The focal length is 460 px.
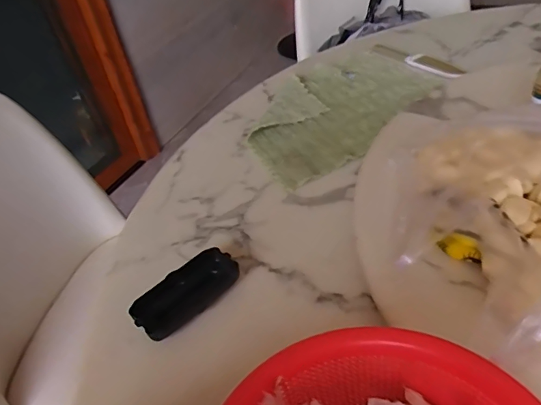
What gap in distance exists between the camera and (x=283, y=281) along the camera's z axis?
48.3 centimetres

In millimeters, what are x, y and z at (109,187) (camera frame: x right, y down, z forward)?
(-680, -65, 1931)

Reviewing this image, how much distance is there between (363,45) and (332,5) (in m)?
0.29

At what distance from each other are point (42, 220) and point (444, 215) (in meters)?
0.88

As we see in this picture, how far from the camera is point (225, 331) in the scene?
0.45 meters

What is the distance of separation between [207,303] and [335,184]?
0.731 feet

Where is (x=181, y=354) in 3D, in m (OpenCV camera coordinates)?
(-0.085, 0.145, 0.435)

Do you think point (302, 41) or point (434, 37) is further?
point (302, 41)

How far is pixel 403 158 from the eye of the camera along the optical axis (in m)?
0.49

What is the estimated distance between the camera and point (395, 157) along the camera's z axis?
0.49 meters

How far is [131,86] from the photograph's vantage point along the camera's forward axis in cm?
190.9

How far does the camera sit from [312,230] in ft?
1.76

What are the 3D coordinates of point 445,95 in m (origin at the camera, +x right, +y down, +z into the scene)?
(0.245, -0.151, 0.640)

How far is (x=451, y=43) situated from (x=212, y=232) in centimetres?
59.7

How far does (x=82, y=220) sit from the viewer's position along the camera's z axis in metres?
1.08

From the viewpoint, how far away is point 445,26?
0.89 metres

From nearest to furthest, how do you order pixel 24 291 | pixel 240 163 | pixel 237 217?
pixel 237 217 < pixel 240 163 < pixel 24 291

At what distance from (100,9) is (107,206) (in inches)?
37.19

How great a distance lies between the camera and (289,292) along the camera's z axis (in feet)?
1.56

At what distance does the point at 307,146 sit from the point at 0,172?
0.60 m

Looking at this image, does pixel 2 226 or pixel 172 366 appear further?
pixel 2 226

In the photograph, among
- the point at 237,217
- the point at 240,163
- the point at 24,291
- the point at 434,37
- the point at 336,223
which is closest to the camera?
the point at 336,223

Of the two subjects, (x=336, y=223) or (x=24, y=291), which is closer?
(x=336, y=223)
